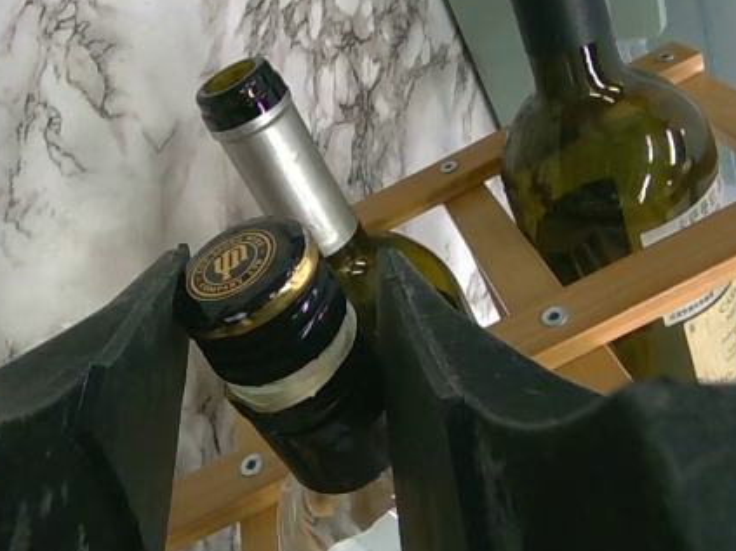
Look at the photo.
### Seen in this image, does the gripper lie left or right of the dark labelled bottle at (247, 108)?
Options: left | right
right

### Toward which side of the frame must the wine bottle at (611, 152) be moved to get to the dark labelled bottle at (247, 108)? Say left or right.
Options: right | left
left

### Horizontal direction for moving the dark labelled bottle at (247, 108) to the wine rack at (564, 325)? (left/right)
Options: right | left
right

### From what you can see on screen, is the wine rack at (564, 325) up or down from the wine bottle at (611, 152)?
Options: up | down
down

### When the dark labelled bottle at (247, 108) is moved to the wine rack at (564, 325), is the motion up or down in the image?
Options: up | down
down

